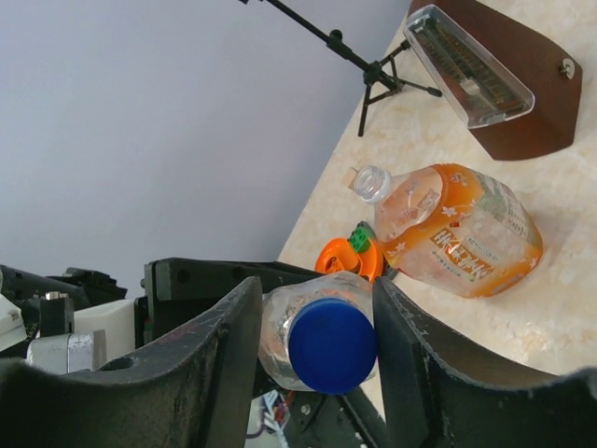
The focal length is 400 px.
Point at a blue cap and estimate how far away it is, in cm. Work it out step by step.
Position in the image: (332, 344)
Opposite edges: (333, 298), (333, 394)
Size in the image = 394 - 298 = 96 px
Actual size ~ 3.0 cm
Distance = focal length * actual size / size in the image = 400 * 3.0 / 96 = 12.5 cm
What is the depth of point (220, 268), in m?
0.226
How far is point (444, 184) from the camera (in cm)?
32.9
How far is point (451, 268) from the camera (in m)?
0.370
